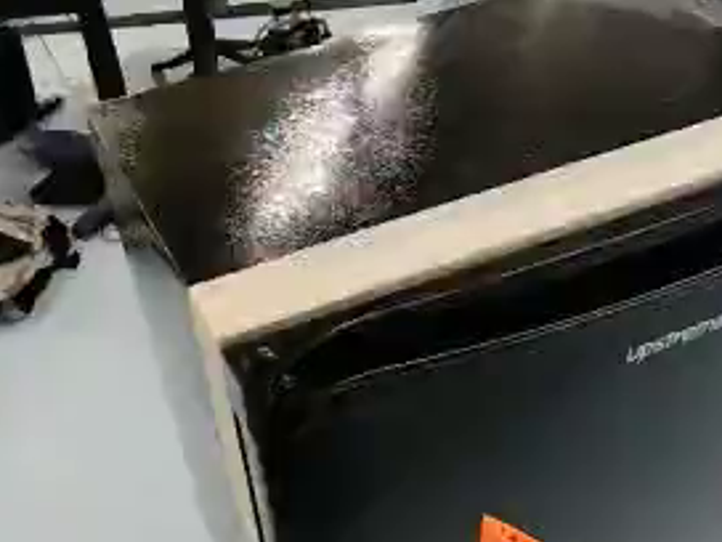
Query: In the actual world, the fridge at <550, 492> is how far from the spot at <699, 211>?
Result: Measured point to point, the fridge at <550, 492> and the spot at <699, 211> are 17.2 centimeters apart.
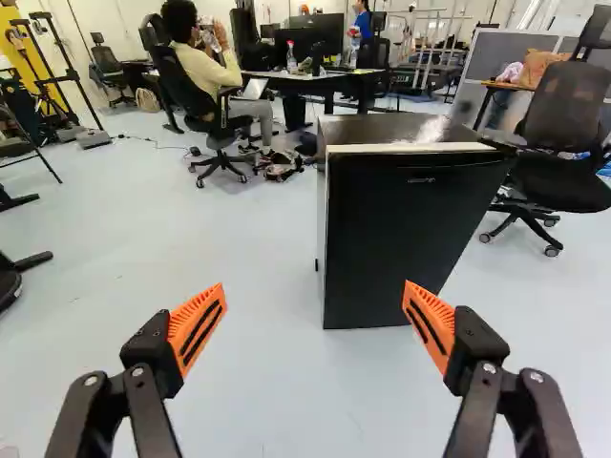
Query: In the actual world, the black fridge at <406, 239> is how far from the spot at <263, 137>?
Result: Measured point to point, the black fridge at <406, 239> and the spot at <263, 137> are 201.0 centimeters apart.
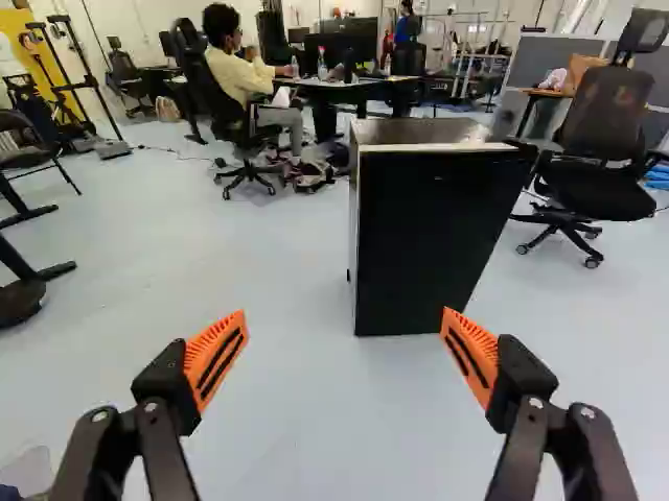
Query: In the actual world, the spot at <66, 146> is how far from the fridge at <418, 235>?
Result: Measured point to point, the spot at <66, 146> and the fridge at <418, 235> are 494.4 centimeters apart.
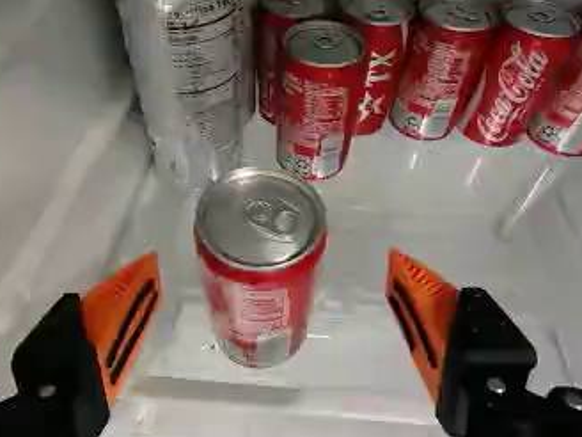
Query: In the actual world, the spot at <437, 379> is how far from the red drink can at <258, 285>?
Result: Measured point to point, the spot at <437, 379> and the red drink can at <258, 285> are 7.0 centimeters apart.
